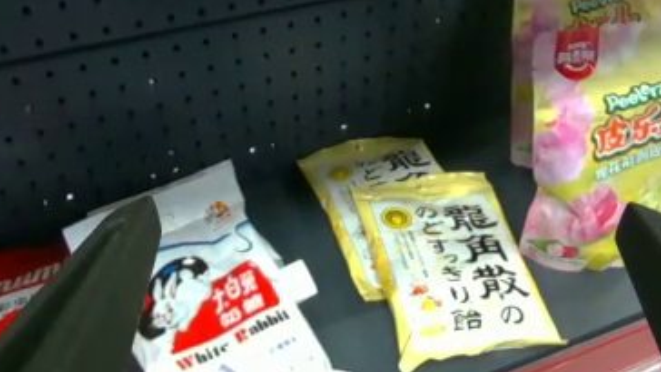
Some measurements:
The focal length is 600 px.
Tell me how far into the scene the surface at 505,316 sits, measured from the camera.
45.2 centimeters.
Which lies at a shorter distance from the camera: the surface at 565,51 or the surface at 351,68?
The surface at 565,51.
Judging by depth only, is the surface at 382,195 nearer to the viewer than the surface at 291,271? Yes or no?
No.
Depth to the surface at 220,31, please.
50.5 centimeters.
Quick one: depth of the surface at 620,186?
46.5 centimeters.
